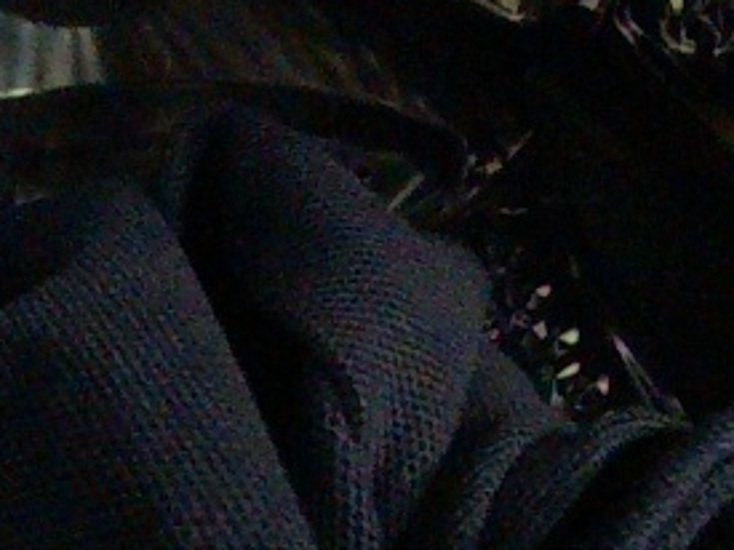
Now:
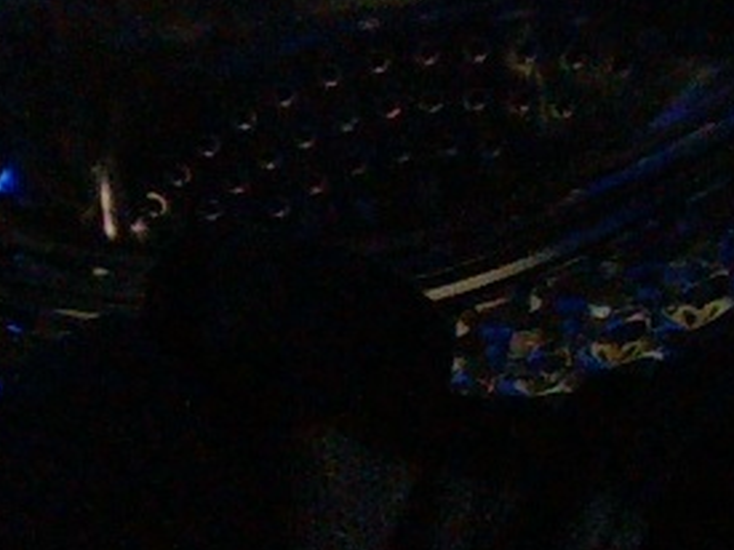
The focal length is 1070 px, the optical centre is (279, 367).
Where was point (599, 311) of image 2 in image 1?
hidden
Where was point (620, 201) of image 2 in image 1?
hidden
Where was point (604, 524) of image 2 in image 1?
on the gripper
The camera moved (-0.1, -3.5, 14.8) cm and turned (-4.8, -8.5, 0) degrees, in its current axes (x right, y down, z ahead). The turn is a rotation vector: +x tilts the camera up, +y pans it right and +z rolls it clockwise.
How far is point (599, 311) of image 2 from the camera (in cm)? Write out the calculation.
In image 1: hidden, so can't triangulate
Estimated depth ≈ 42.8 cm
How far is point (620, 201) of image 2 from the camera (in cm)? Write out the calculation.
In image 1: hidden, so can't triangulate
Estimated depth ≈ 44.2 cm
